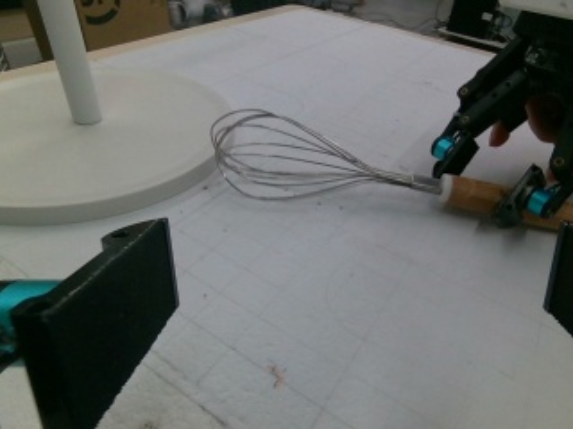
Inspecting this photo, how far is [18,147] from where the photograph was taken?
26.1cm

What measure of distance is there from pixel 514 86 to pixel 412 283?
0.487 ft

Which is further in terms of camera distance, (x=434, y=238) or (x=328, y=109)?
(x=328, y=109)

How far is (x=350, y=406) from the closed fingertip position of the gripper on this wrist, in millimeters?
79

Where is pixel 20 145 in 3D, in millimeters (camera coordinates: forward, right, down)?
(264, -170, -44)

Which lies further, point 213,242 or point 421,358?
point 213,242

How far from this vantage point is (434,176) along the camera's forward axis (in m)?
0.259

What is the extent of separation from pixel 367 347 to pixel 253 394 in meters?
0.053

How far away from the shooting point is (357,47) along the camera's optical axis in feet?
1.735

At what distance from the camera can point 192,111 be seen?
12.57 inches

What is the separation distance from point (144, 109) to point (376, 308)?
240 millimetres

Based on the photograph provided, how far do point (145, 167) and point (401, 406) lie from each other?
0.659 ft

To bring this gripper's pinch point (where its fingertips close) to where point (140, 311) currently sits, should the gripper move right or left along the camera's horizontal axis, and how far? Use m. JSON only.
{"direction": "left", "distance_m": 0.050}

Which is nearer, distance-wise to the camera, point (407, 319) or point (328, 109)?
point (407, 319)

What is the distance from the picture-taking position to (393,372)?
0.161 meters

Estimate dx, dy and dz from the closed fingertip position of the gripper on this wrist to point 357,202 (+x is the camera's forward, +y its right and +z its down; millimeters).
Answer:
(144, 27, -14)

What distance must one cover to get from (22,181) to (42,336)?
21.4 cm

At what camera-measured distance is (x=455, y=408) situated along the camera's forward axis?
150mm

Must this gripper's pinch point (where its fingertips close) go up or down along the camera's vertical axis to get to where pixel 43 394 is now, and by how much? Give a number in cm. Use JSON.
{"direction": "down", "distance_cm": 2.0}

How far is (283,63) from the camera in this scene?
0.458m

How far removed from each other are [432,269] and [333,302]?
6.3 cm

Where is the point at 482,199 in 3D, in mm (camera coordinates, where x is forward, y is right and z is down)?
(234, 124, -10)

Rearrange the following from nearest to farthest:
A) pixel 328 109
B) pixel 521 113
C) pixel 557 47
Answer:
pixel 557 47 < pixel 521 113 < pixel 328 109

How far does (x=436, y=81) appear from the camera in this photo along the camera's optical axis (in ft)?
1.472

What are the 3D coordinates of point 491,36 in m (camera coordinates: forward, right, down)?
(2.869, 1.598, -1.391)

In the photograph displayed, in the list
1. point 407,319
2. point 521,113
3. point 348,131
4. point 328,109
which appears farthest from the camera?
point 328,109

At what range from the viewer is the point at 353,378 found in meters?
0.159
